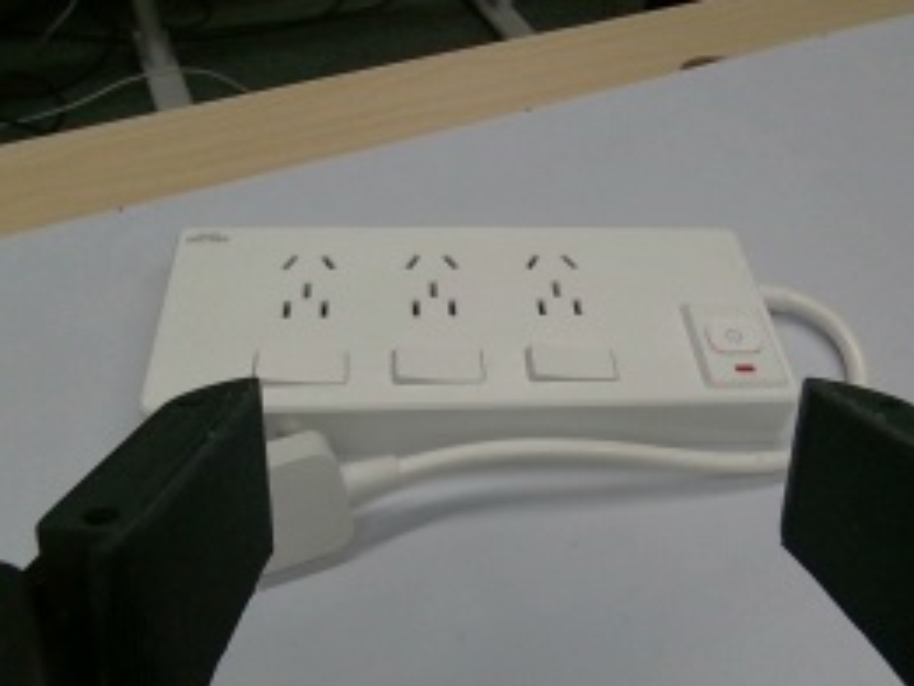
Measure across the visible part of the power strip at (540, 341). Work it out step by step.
Actual size ≈ 20.7 cm
Endpoints: (155, 341), (775, 341)
Size in the image = 775 - 155 = 620 px
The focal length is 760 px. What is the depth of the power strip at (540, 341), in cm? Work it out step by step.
Distance from the camera = focal length * actual size / size in the image = 760 * 20.7 / 620 = 25.4 cm
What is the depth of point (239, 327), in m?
0.253
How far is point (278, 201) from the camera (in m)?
0.330
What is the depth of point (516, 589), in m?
0.230
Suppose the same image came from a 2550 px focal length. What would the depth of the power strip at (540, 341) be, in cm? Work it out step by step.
Distance from the camera = focal length * actual size / size in the image = 2550 * 20.7 / 620 = 85.1 cm
